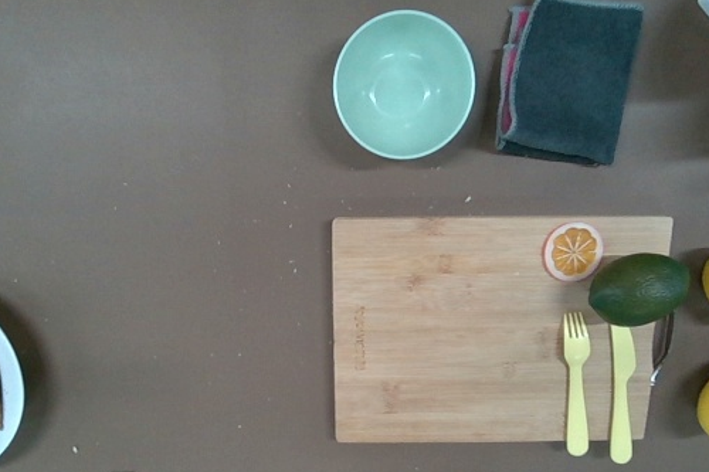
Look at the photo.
> For this image, determine the depth of the wooden cutting board at 448,308. Round it.
55 centimetres.
> Hey, how wide's the mint green bowl at 404,78? Round it.
12 centimetres.
> Determine the distance from the wooden cutting board at 448,308 to the mint green bowl at 404,78. Round it.
22 centimetres.
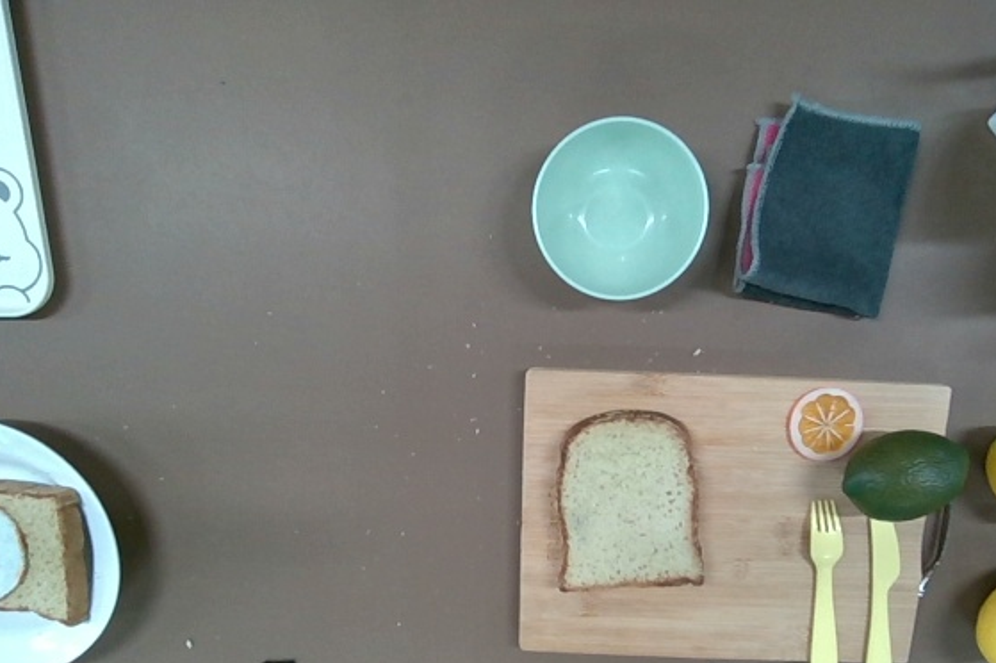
> For this image, determine the depth of the yellow fork at 825,542. Round it.
54 centimetres.
> Hey, how wide's the orange slice at 825,419? Round it.
6 centimetres.
> Determine the distance from the wooden cutting board at 751,613 to the orange slice at 825,419. Round it.
17 centimetres.
